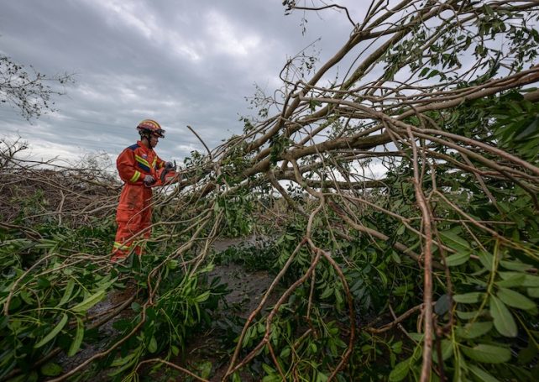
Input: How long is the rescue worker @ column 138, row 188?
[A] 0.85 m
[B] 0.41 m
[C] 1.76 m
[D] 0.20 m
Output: C
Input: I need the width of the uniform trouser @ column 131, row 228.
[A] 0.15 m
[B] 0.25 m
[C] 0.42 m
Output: C
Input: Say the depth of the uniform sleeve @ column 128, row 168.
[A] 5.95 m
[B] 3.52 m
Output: B
